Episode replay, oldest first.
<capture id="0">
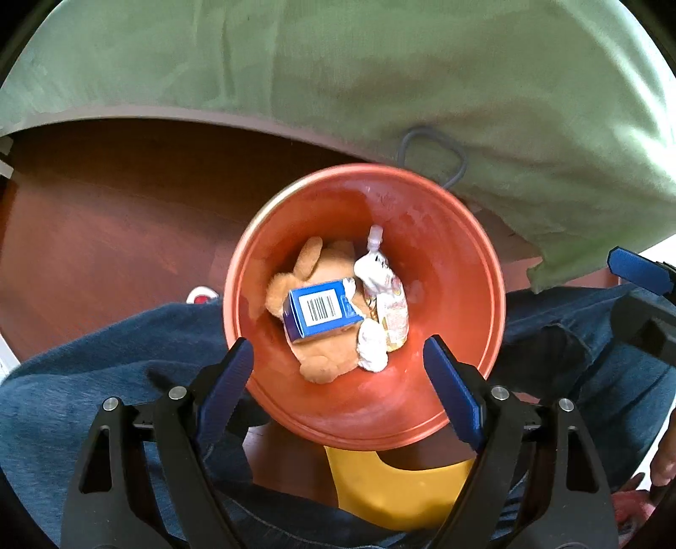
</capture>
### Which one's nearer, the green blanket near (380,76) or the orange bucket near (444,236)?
the green blanket

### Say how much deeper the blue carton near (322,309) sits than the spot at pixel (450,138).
approximately 6.9 centimetres

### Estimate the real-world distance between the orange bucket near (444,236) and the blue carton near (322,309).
approximately 14.4 centimetres

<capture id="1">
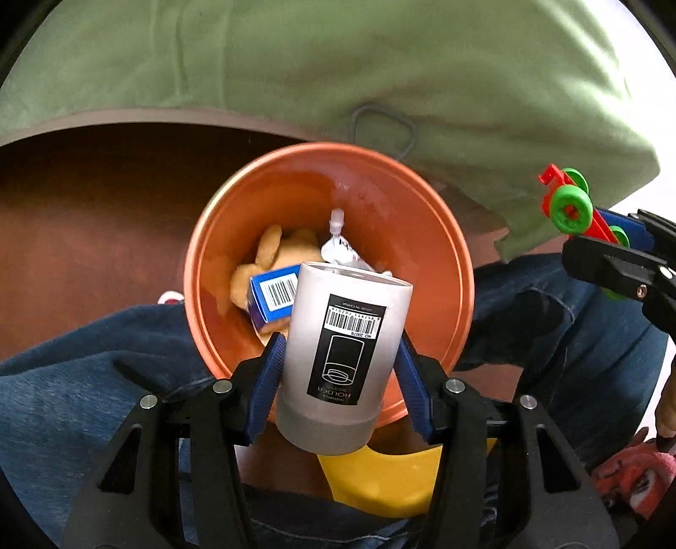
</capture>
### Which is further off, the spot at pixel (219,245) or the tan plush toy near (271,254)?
the tan plush toy near (271,254)

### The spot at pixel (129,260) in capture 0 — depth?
approximately 40.5 centimetres

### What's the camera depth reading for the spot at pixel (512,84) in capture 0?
approximately 10.7 centimetres

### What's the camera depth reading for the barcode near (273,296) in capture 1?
approximately 24.7 centimetres

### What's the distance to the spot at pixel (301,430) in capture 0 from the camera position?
approximately 16.6 centimetres

